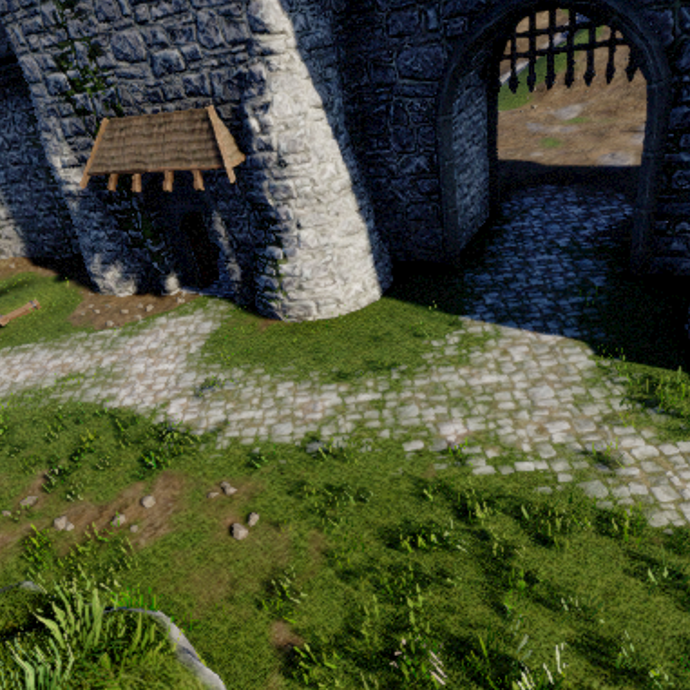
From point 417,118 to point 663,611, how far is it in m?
13.0

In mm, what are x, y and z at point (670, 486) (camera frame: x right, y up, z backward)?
(5329, -2352, -9873)

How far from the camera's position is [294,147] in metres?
14.5

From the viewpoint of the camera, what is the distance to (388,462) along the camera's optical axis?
37.2ft

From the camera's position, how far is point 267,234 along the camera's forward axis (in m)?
16.3

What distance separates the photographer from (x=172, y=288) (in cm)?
1998

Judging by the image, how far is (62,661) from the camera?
4.86 metres

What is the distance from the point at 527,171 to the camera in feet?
79.1

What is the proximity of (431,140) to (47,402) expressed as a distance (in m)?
12.8

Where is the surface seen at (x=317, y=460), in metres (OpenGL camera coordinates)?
(-0.58, -2.38, -11.69)

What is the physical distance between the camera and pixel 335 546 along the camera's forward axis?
32.2ft

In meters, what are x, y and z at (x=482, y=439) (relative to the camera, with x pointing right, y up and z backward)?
(2.66, -1.87, -11.49)

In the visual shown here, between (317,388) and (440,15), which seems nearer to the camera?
(317,388)

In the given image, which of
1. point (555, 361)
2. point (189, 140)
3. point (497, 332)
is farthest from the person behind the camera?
point (189, 140)

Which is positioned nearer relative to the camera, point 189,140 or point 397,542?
point 397,542

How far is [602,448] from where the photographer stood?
10.8m

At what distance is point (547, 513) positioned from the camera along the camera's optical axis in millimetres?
9760

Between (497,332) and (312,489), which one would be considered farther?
(497,332)

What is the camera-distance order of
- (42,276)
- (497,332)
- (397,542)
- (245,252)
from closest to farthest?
(397,542), (497,332), (245,252), (42,276)

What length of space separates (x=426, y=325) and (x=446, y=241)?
351cm

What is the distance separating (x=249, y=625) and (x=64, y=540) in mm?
4593

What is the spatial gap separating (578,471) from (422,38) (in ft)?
36.8

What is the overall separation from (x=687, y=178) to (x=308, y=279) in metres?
9.27
